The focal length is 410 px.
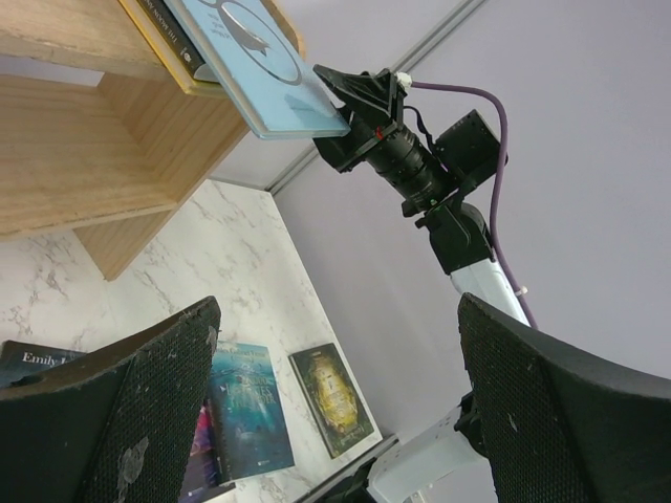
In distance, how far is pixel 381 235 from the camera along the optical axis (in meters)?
1.005

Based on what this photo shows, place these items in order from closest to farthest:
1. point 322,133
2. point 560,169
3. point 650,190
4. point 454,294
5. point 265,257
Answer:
point 322,133 → point 650,190 → point 560,169 → point 454,294 → point 265,257

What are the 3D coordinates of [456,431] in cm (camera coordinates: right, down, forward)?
(14.6, 22.7, 52.0)

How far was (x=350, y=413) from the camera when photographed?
88.0 centimetres

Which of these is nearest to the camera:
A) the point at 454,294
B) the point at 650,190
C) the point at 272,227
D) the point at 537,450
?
the point at 537,450

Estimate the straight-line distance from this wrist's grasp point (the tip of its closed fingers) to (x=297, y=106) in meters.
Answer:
0.232

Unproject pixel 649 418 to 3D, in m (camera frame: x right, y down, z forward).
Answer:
(0.042, 0.023, 0.056)

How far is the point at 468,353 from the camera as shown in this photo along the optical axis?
13.5 centimetres

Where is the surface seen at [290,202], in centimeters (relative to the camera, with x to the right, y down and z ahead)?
(-14.3, -14.2, 116.0)

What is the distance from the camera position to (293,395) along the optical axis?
0.806m

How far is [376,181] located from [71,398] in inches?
38.41

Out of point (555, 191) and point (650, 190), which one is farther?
point (555, 191)

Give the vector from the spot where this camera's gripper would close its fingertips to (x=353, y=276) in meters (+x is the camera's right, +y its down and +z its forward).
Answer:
(0.033, 0.040, 0.894)

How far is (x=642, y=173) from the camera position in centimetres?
72.1

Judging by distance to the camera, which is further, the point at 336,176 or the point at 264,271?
the point at 336,176

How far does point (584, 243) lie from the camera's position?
0.768 meters

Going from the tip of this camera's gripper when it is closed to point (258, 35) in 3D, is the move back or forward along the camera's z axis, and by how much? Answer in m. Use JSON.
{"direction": "forward", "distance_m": 0.202}

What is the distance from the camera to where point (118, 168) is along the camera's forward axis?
0.505 meters

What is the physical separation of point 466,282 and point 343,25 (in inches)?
23.51

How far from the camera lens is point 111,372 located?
0.268ft

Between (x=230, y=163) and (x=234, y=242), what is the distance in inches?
8.43

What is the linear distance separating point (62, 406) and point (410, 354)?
36.92 inches

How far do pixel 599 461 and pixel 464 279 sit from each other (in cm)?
40.8

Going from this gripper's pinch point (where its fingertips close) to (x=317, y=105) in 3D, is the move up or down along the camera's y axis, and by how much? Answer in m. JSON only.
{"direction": "up", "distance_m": 0.154}

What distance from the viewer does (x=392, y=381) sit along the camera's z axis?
977 millimetres

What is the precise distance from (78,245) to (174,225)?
0.199 m

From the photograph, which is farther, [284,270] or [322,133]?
[284,270]
